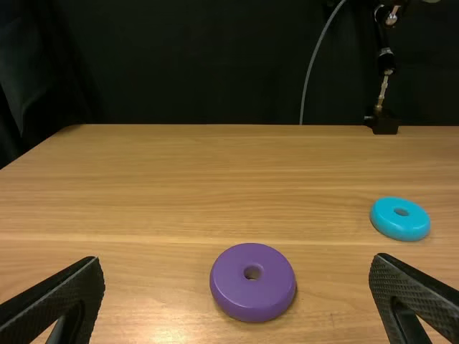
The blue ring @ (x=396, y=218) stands 2.0cm high.
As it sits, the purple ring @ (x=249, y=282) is 2.0cm tall.
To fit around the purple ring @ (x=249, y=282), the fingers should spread 7.4cm.
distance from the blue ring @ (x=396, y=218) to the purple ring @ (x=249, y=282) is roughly 18.7cm
